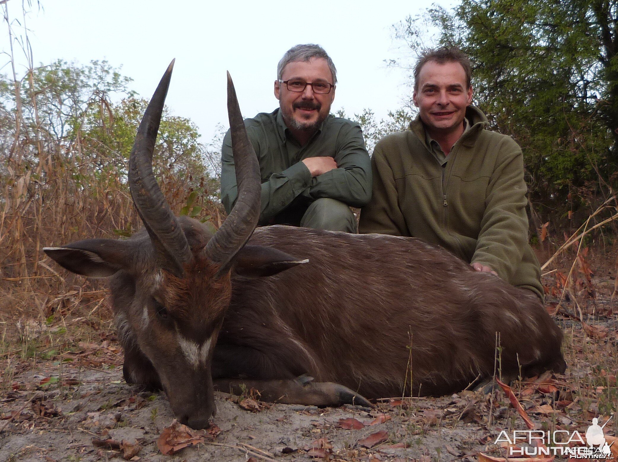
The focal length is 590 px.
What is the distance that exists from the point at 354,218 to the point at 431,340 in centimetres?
184

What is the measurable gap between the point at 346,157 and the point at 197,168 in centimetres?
353

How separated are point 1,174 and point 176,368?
472 centimetres

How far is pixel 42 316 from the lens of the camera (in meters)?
5.48

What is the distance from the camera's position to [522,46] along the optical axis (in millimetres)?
16328

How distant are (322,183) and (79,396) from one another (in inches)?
109

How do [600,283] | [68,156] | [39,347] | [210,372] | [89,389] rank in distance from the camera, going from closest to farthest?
[210,372]
[89,389]
[39,347]
[68,156]
[600,283]

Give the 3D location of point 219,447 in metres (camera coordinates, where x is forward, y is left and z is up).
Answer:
(2.86, 0.43, -1.05)

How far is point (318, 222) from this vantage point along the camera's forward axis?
17.4 feet

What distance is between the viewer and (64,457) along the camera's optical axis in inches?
108

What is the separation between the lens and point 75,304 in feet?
19.7

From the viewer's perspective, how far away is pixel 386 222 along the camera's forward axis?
593cm

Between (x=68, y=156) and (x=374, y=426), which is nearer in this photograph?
(x=374, y=426)

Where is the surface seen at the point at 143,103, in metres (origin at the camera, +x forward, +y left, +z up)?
(10.47, 2.92, 2.26)

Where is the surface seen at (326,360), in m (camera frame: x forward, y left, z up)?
(4.00, -0.12, -0.88)

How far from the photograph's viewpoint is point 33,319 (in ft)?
18.9

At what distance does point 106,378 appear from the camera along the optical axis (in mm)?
4191

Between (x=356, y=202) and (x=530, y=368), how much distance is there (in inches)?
83.7

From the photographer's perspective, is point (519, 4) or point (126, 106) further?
point (519, 4)

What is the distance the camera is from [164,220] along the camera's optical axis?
305 centimetres

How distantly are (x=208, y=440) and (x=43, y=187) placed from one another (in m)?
4.63

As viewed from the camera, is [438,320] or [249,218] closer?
[249,218]

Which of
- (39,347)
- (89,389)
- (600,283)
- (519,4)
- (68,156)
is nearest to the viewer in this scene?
(89,389)
